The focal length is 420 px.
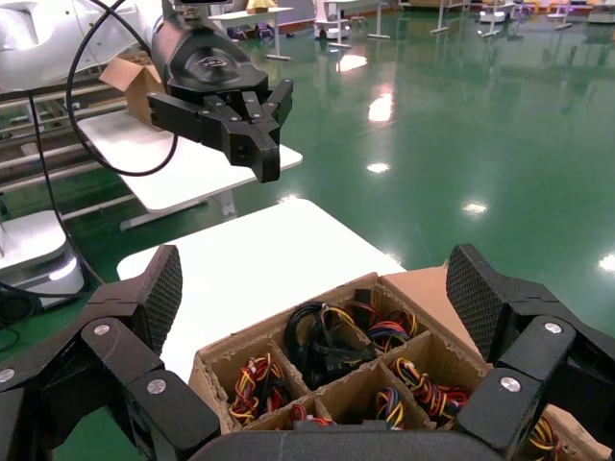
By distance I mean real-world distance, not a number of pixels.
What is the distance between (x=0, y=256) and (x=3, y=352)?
333mm

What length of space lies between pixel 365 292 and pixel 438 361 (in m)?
0.114

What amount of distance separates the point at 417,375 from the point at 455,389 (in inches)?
1.76

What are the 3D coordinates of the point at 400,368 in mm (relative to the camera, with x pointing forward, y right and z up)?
(435, 95, -142)

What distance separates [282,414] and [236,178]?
1.033 metres

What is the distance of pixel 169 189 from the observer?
4.258 ft

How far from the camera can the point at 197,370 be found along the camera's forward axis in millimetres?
438

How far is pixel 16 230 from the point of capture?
60.74 inches

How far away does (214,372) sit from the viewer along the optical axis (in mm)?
447

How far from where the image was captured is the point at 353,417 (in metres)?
0.460

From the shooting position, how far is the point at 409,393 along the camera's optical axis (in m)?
0.413

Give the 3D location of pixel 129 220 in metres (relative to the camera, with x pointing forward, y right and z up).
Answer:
(1.964, -0.855, 0.049)

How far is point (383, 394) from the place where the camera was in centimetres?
42.7

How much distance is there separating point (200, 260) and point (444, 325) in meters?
0.603

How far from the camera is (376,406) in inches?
17.54

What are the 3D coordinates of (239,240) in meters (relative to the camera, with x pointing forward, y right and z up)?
(0.983, -0.161, -0.024)

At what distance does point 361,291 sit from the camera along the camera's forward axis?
1.706 ft

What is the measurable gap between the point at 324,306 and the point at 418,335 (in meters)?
0.106
